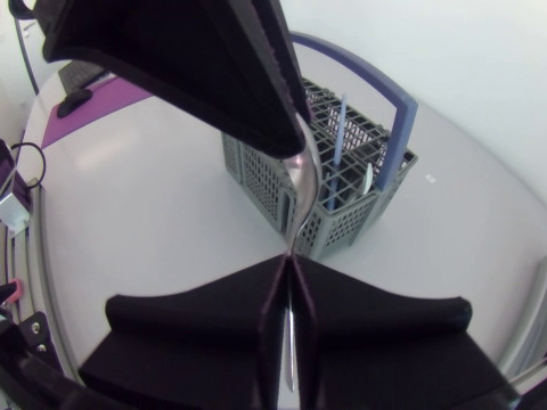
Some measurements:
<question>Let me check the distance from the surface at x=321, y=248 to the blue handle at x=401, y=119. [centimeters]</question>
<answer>~15.6 cm</answer>
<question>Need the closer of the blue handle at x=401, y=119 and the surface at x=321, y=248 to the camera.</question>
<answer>The blue handle at x=401, y=119.</answer>
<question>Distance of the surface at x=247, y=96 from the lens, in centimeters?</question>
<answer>About 6.6 cm from the camera.</answer>
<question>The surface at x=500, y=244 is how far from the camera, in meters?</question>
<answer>Around 0.321 m.</answer>
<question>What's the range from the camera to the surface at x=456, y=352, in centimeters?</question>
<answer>Roughly 3.1 cm from the viewpoint.</answer>
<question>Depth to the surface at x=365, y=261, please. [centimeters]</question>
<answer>31.4 cm.</answer>
